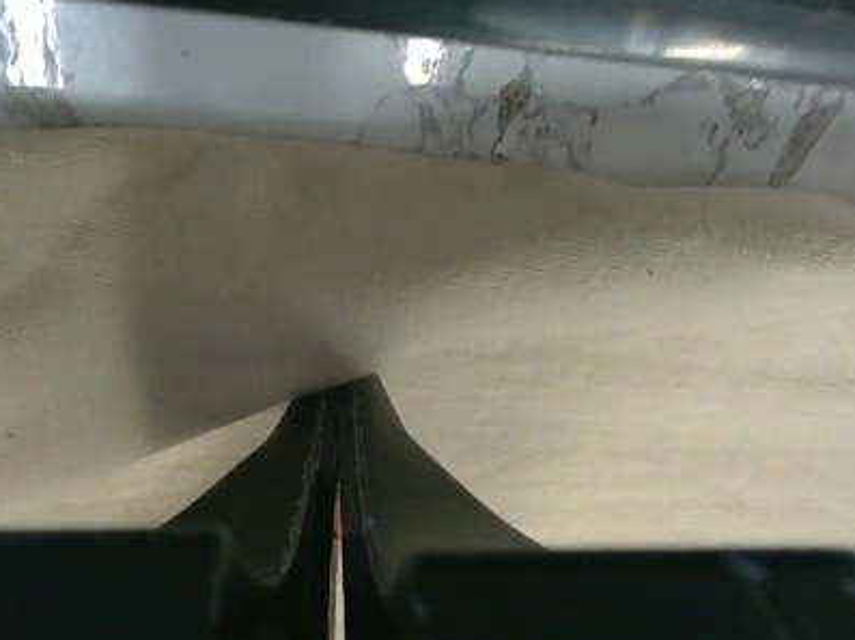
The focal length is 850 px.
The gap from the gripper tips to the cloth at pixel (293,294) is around 3 centimeters.
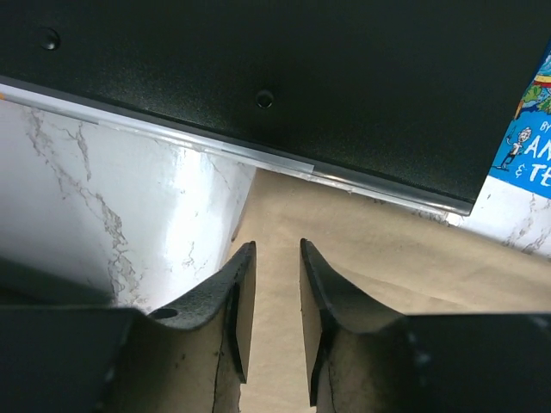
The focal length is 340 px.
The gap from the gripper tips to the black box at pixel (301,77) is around 8 centimeters.
